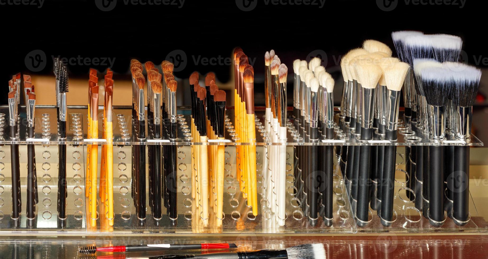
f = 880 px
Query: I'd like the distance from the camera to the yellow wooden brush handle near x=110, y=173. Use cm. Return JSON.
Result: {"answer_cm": 99.2}
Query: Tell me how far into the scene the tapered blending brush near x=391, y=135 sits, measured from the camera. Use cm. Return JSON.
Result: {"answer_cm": 97.8}
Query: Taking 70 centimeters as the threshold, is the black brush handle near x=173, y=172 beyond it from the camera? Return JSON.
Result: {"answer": true}
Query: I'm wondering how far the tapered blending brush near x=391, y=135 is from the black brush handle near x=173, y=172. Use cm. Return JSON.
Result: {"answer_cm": 25.0}
